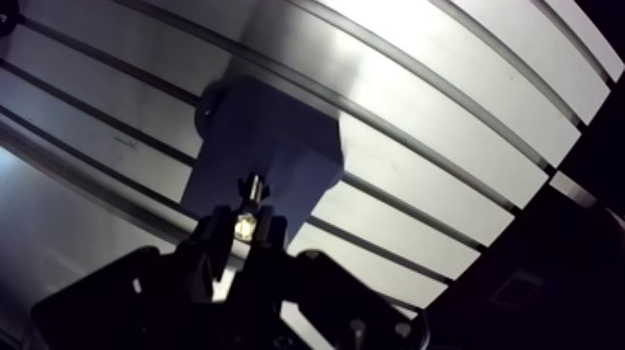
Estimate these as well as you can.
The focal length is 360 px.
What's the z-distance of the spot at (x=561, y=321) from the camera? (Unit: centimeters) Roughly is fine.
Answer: 182
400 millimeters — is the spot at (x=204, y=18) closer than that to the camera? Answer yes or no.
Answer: Yes.
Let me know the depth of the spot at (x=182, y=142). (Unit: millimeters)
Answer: 270
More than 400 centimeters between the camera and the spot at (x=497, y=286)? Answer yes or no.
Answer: No.
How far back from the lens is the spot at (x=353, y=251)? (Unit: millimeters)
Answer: 316
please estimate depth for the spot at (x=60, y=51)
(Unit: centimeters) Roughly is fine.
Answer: 23
